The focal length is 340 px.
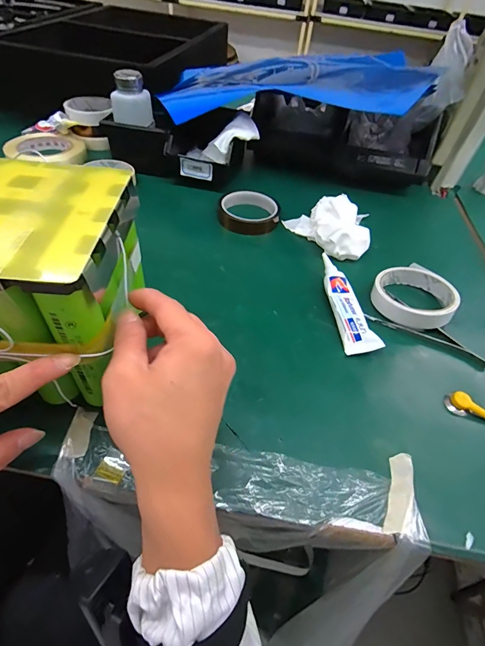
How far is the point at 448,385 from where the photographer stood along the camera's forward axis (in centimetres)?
33.0

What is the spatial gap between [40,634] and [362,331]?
0.447m

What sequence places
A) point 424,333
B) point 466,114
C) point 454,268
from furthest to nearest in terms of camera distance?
point 466,114 > point 454,268 > point 424,333

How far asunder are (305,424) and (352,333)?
115 millimetres

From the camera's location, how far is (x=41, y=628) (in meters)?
0.344

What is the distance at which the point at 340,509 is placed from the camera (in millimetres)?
244

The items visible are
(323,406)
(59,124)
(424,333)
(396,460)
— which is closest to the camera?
(396,460)

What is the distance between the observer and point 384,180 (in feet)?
1.985

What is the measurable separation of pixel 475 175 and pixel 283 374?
580 mm

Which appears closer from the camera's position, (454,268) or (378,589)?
(378,589)

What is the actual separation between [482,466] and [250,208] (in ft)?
1.398

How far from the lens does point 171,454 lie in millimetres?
176

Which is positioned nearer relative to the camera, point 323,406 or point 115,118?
point 323,406

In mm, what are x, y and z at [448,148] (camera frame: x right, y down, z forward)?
(338, -286, 553)

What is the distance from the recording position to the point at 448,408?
31.6 centimetres

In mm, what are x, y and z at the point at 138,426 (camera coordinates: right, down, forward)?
(-56, 55, 181)

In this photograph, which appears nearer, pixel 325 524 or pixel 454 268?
pixel 325 524

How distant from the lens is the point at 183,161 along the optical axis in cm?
52.8

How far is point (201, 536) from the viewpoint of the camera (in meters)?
0.183

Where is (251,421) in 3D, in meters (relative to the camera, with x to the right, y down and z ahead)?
(0.008, 0.084, 0.288)

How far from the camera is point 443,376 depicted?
336 millimetres

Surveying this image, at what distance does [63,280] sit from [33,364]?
63 mm

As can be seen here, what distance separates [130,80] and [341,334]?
48.2cm
